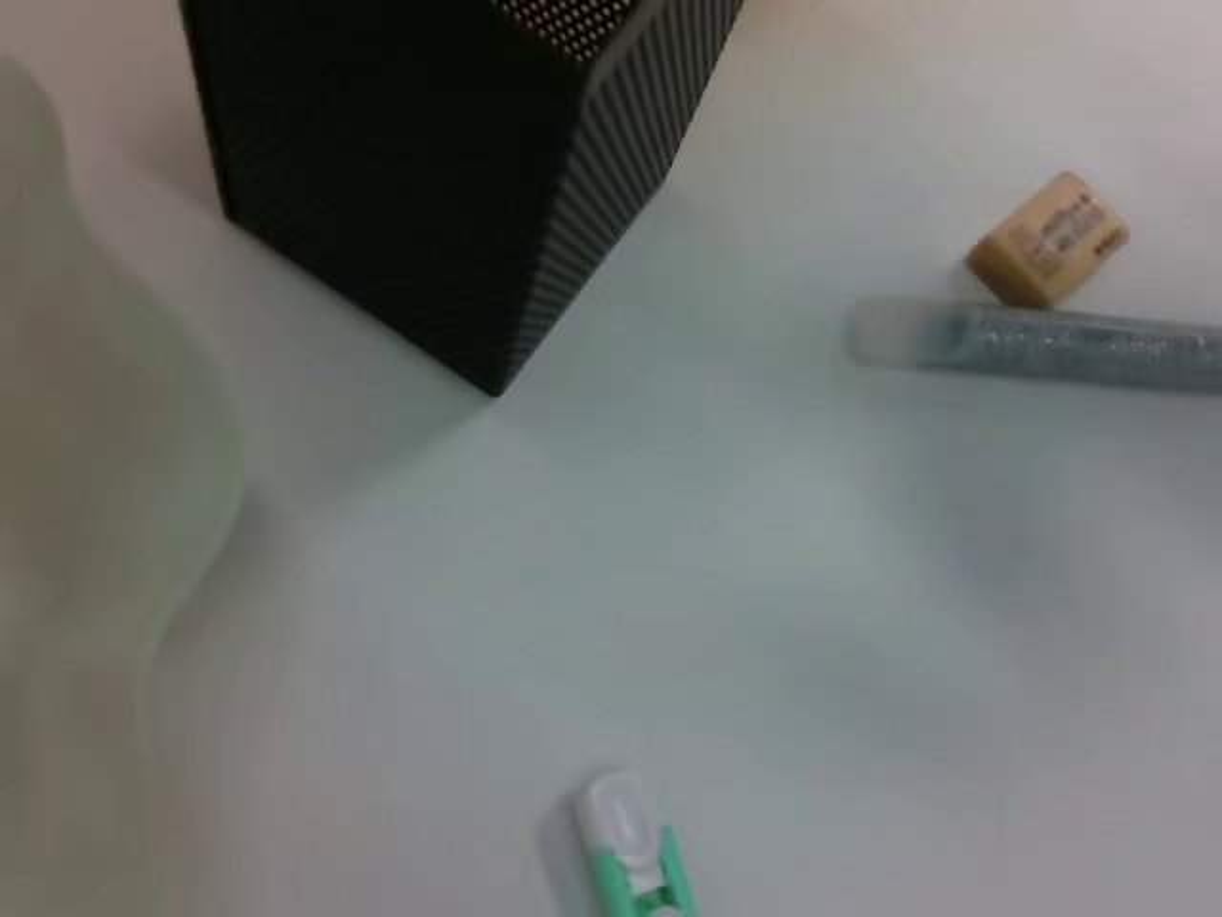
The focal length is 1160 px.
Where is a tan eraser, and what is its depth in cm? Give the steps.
Pixel: (1049, 237)
Edge pixels: (1014, 211), (1082, 282)
Apparent size = √((1082 - 1014)² + (282 - 211)²) = 98 px
Actual size ≈ 2.3 cm
Depth = focal length · actual size / apparent size = 1160 · 2.3 / 98 = 27.2 cm
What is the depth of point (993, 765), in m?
0.243
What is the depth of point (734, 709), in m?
0.236
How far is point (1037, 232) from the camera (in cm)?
27.9
